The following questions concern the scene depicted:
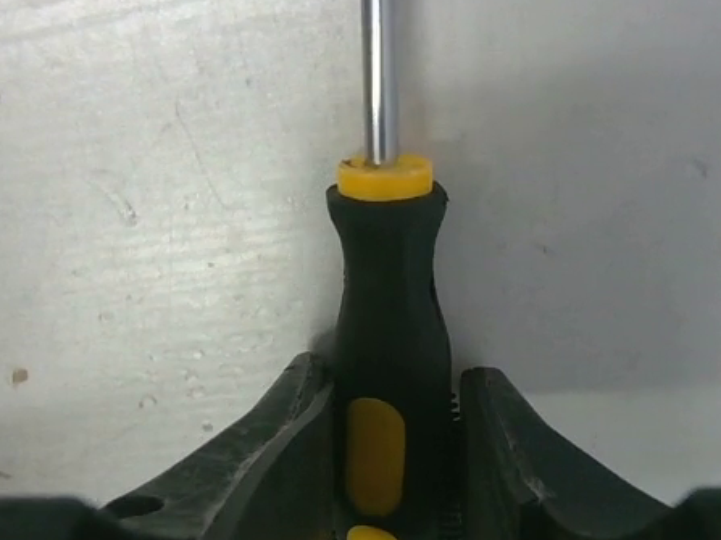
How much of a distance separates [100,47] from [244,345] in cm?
6.3

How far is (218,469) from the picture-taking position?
0.08m

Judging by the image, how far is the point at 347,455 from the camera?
131 millimetres

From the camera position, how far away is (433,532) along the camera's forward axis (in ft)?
0.43

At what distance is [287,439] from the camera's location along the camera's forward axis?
3.72 inches

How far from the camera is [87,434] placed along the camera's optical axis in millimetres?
163

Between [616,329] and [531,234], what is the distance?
2.9 centimetres

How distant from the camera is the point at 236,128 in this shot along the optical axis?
0.13 m

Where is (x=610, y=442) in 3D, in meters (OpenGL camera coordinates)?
(0.057, -0.039, -0.154)

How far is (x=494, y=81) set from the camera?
0.12 metres

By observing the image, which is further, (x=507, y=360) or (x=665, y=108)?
(x=507, y=360)

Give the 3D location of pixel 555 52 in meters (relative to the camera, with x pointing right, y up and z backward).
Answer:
(0.034, 0.037, -0.118)

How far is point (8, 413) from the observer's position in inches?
6.37

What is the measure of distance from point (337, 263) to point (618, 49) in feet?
0.21

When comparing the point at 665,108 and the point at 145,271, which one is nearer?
the point at 665,108

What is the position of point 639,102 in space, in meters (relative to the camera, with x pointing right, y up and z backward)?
(0.049, 0.030, -0.120)

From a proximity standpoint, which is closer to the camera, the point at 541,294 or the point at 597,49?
the point at 597,49

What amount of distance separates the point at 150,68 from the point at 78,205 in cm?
3.1

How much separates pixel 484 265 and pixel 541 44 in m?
0.04

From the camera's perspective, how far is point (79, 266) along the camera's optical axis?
5.66 inches
